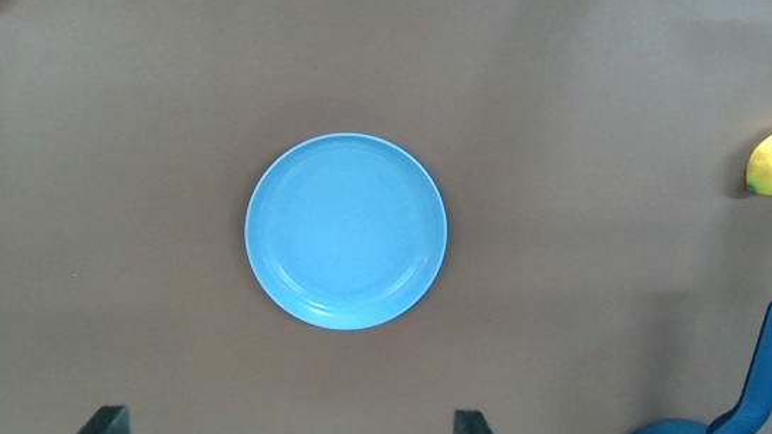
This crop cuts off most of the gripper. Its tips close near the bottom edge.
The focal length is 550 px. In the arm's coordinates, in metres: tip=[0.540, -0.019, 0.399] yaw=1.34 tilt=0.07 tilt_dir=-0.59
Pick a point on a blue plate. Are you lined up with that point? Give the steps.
Blue plate: at (346, 214)
Where the gripper would land: (327, 213)
Gap right in the image ≈ 0.019 m
Gap up in the image ≈ -0.003 m
Image right, in the arm's axes = (cos(yaw), sin(yaw)) = (cos(1.34), sin(1.34)) = (0.229, 0.973)
Image up, in the arm's axes = (-sin(yaw), cos(yaw)) = (-0.973, 0.229)
Move = gap right * image right + gap up * image up = 0.019 * (0.229, 0.973) + (-0.003) * (-0.973, 0.229) = (0.007, 0.018) m
New position = tip + move = (0.540, -0.019) + (0.007, 0.018) = (0.547, -0.001) m
Length of the move = sqrt(0.007^2 + 0.018^2) = 0.019 m
Lined up (within 0.02 m)? 0.019 < 0.02, so yes
